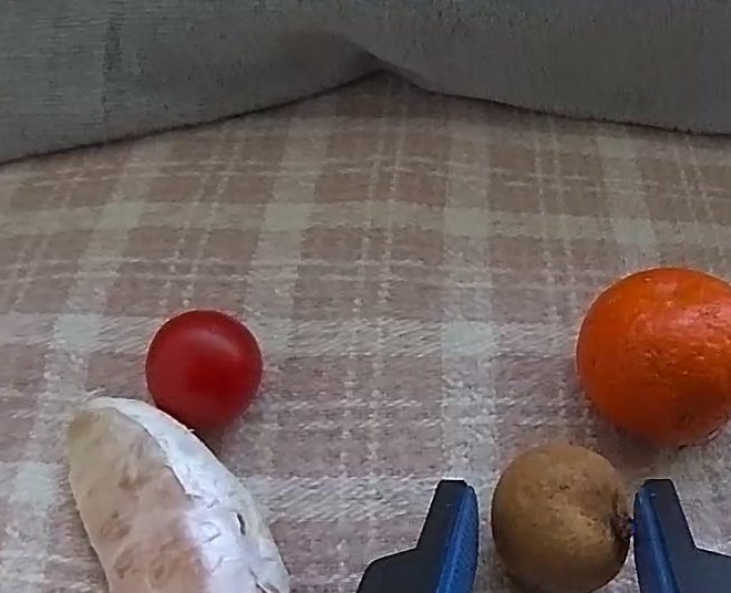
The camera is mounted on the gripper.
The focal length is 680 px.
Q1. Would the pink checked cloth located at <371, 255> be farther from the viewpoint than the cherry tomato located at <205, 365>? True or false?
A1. True

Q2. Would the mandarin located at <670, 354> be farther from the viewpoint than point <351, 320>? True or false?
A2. False

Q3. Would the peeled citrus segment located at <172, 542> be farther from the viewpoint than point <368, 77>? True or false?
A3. False

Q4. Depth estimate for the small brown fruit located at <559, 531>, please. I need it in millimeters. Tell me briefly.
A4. The small brown fruit located at <559, 531> sits 109 mm from the camera.

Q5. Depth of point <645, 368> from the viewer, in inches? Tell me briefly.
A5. The distance between the lens and point <645, 368> is 4.9 in.

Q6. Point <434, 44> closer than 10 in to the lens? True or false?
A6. True

